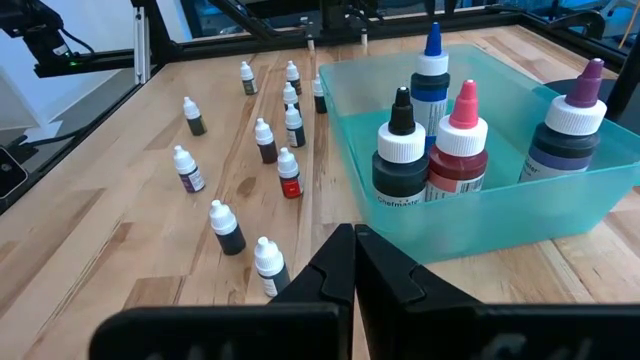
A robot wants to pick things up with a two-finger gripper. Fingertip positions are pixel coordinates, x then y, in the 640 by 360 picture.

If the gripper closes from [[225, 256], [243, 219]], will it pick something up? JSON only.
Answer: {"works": true}

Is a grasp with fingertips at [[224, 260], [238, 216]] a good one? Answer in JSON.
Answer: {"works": true}

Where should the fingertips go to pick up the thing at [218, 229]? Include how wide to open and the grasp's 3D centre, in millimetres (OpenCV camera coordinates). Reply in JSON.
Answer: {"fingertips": [[205, 247], [254, 226]], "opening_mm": 39, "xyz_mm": [-72, 41, 247]}

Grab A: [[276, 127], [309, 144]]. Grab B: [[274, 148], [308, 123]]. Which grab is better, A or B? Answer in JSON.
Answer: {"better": "A", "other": "blocked"}

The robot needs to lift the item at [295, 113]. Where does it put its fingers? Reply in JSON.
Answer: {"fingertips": [[282, 138], [308, 129]]}

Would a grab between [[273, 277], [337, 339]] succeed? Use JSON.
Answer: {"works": false, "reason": "finger_hits_object"}

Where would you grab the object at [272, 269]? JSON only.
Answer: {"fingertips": [[245, 287], [302, 265]]}

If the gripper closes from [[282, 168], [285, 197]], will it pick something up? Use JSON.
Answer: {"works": true}

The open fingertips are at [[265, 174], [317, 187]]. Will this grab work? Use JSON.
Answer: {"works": true}

